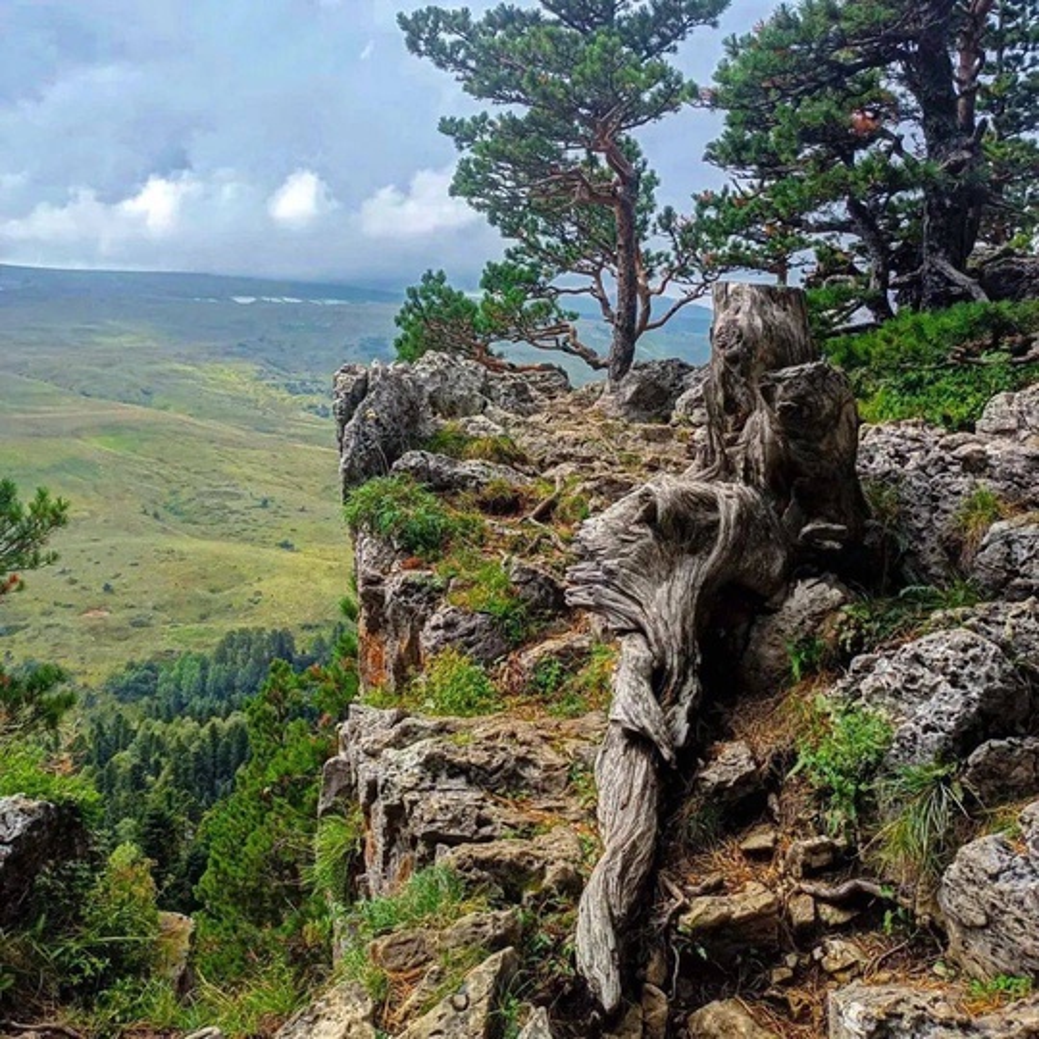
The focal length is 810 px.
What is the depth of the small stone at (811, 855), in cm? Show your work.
Opposite edges: (784, 860), (844, 850)
True size ≈ 37.3 cm
Apparent size = sqrt((844 - 784)^2 + (860 - 850)^2) = 61 px
Distance = focal length * true size / apparent size = 810 * 37.3 / 61 = 495.3 cm
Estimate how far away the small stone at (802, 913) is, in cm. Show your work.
Opposite edges: (802, 892), (802, 934)
True size ≈ 24.7 cm
Apparent size = 934 - 892 = 42 px
Distance = focal length * true size / apparent size = 810 * 24.7 / 42 = 476.4 cm
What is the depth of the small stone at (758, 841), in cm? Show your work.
Opposite edges: (740, 842), (777, 842)
True size ≈ 24.3 cm
Apparent size = 777 - 740 = 37 px
Distance = focal length * true size / apparent size = 810 * 24.3 / 37 = 532.0 cm
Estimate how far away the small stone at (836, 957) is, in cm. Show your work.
Opposite edges: (813, 955), (865, 956)
True size ≈ 28.8 cm
Apparent size = sqrt((865 - 813)^2 + (956 - 955)^2) = 52 px
Distance = focal length * true size / apparent size = 810 * 28.8 / 52 = 448.6 cm
